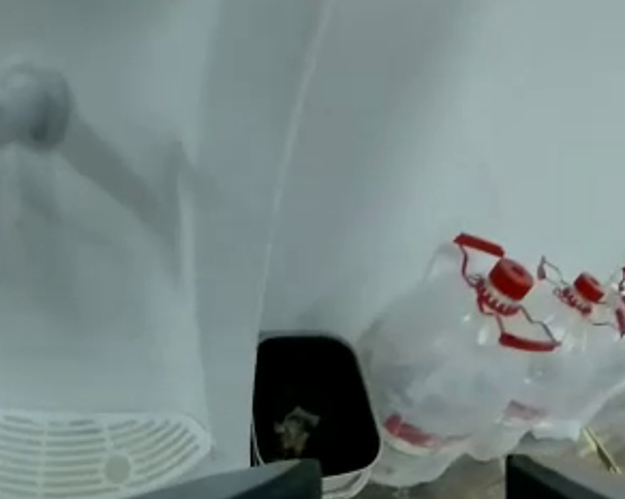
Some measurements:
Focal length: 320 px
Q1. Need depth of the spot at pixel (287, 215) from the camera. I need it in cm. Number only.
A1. 44.7

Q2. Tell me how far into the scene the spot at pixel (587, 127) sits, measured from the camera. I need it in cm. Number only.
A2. 40.6

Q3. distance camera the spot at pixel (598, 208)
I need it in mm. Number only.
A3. 511

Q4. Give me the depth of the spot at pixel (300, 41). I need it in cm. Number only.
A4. 9.2

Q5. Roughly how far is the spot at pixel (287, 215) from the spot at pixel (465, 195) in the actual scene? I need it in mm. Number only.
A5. 267

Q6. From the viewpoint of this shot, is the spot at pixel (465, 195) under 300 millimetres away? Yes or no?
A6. No.

